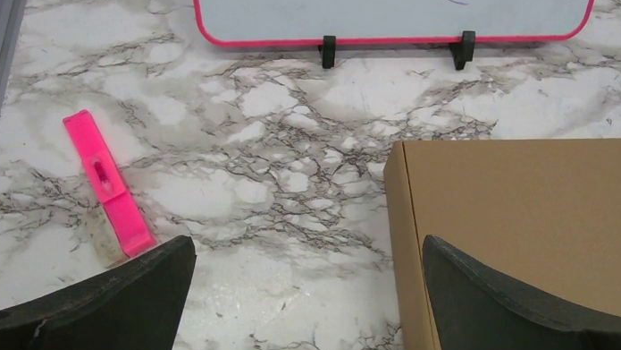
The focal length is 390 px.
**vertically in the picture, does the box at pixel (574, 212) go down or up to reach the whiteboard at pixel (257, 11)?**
up

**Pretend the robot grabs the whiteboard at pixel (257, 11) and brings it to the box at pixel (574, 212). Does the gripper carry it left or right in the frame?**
right

